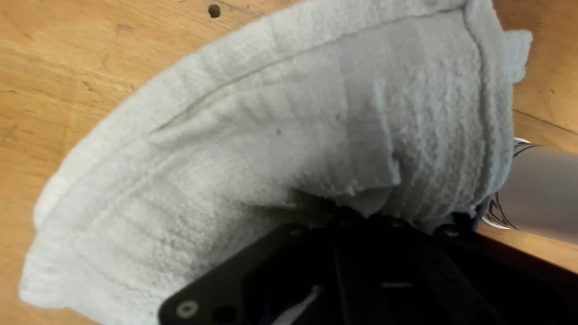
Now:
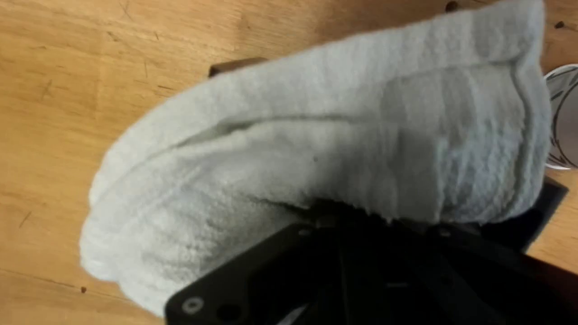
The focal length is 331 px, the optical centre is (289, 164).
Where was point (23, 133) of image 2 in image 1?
out of view
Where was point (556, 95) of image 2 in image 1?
hidden
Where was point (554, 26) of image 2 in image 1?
hidden
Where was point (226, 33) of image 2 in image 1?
hidden
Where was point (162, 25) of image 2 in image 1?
[139, 78]
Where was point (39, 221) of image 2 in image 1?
out of view
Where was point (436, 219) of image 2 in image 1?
moved
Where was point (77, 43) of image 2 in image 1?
[50, 90]
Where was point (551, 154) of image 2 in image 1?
[493, 216]
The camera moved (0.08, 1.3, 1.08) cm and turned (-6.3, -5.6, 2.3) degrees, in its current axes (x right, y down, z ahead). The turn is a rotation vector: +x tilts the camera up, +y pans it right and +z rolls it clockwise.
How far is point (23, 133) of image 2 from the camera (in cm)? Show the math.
In image 1: out of view, so can't triangulate
Estimated depth ≈ 25.9 cm
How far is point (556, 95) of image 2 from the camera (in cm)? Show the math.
In image 1: hidden, so can't triangulate
Estimated depth ≈ 22.5 cm
